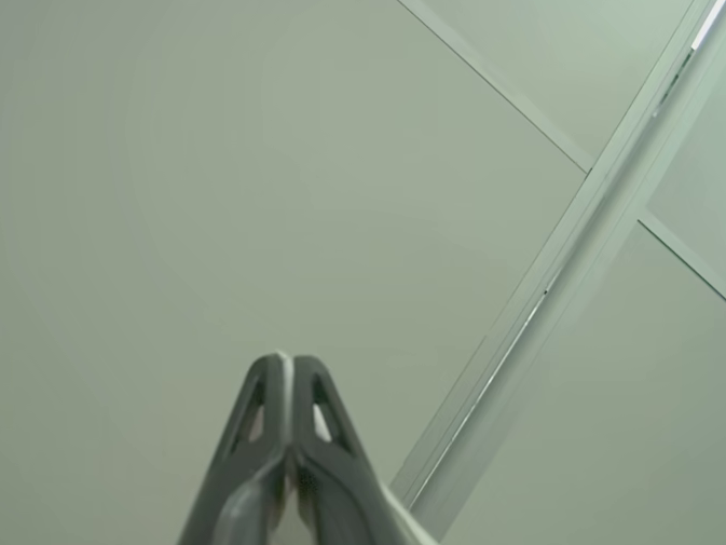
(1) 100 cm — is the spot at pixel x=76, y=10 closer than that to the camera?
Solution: Yes
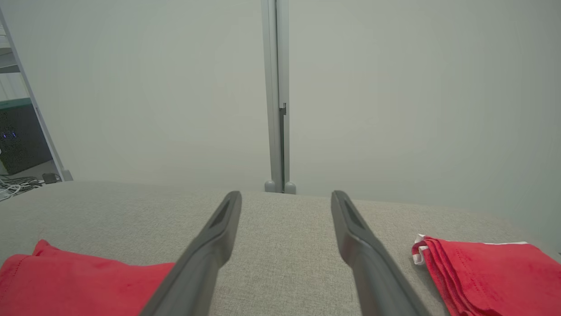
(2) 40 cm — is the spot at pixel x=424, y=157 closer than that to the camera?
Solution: No
